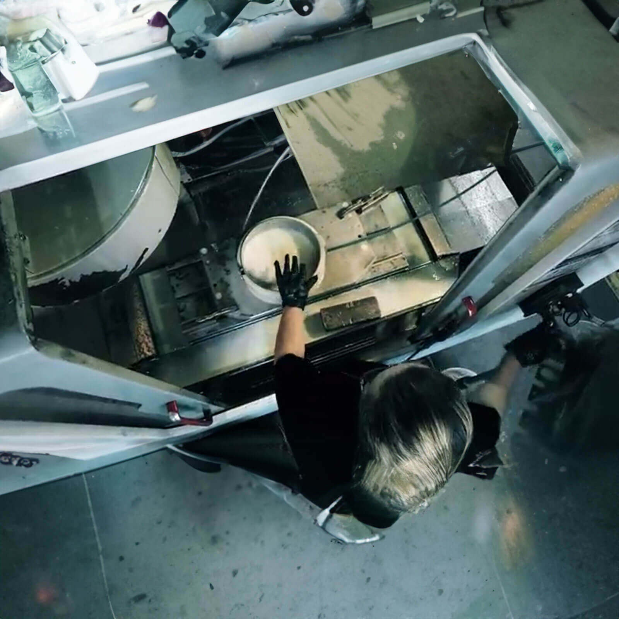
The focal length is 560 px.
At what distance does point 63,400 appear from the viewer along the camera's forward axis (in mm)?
834

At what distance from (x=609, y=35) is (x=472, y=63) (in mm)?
504

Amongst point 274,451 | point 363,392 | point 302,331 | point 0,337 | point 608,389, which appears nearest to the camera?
point 0,337

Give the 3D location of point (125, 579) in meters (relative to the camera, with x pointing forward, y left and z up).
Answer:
(1.74, 0.57, -0.84)

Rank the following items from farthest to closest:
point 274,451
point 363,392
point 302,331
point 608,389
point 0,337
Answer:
point 608,389
point 274,451
point 302,331
point 363,392
point 0,337

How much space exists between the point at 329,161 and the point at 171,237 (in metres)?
0.49

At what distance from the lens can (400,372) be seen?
1033 millimetres

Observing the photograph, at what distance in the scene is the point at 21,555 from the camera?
175 cm

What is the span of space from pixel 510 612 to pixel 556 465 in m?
0.47

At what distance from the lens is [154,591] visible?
1728mm

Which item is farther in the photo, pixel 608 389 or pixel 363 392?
pixel 608 389

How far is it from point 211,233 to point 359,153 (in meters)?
0.48

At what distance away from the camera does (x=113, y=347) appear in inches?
54.6

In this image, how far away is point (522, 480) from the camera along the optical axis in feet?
5.94

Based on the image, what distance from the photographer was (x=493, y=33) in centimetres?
65

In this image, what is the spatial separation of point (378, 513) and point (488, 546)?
0.76 m

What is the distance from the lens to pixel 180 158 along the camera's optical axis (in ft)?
4.78

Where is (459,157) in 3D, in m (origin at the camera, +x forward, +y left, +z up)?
(1.11, -0.30, 0.30)

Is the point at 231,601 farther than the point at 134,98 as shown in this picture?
Yes

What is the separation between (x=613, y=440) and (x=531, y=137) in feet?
3.75

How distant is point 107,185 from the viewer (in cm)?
101

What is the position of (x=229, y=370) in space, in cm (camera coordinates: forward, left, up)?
(139, 20, -15)
